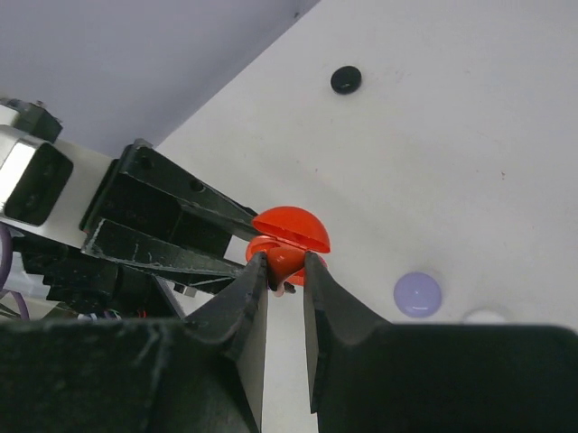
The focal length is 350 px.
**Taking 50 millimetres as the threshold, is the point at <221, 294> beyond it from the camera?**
yes

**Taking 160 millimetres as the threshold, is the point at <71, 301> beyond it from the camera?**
yes

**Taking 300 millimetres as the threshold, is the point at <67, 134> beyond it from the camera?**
yes

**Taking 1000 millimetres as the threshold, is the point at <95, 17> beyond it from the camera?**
no

